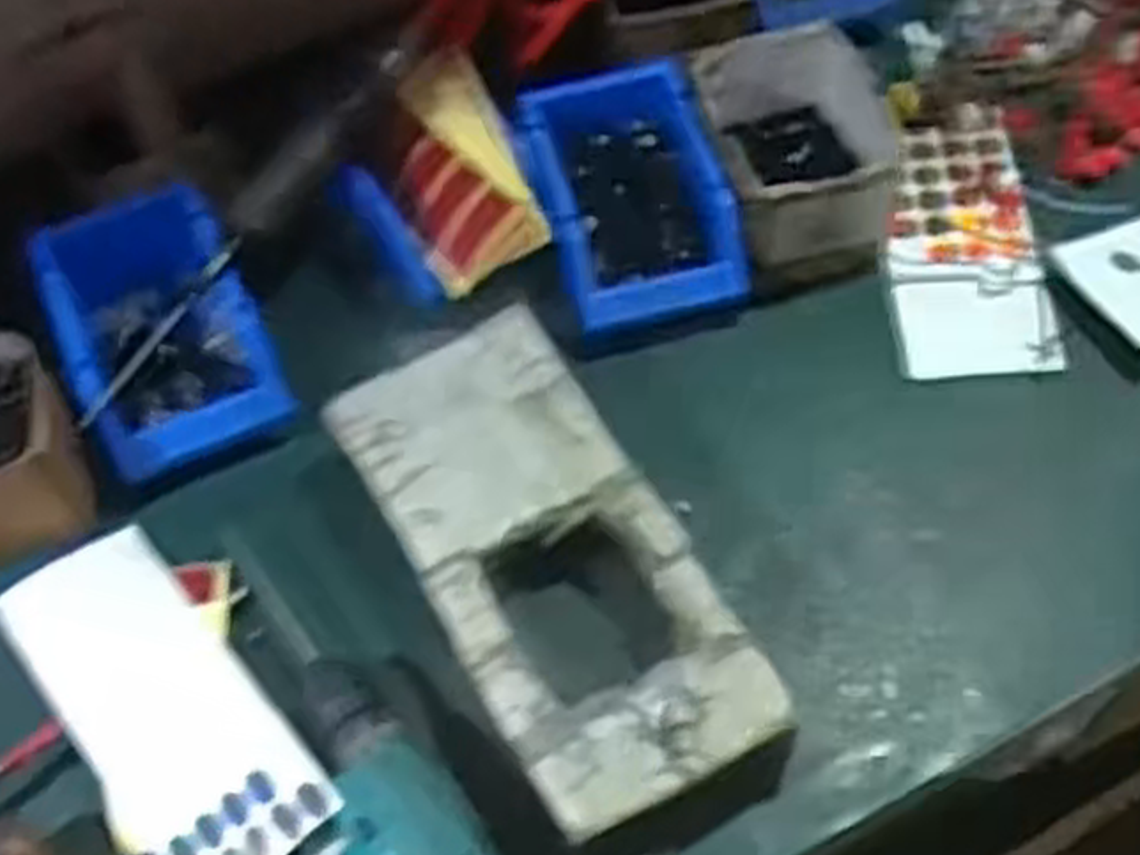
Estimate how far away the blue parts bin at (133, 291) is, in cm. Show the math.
Edge pixels: (104, 207), (209, 461)
Actual size ~ 18.1 cm
Size in pixels = sqrt((209 - 104)**2 + (461 - 207)**2) = 275 px
Focal length ~ 1390 px
Depth = focal length * actual size / size in pixels = 1390 * 18.1 / 275 = 91.5 cm
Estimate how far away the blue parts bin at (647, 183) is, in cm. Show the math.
Edge pixels: (598, 74), (673, 320)
Actual size ~ 18.0 cm
Size in pixels = sqrt((673 - 598)**2 + (320 - 74)**2) = 257 px
Depth = focal length * actual size / size in pixels = 1390 * 18.0 / 257 = 97.4 cm
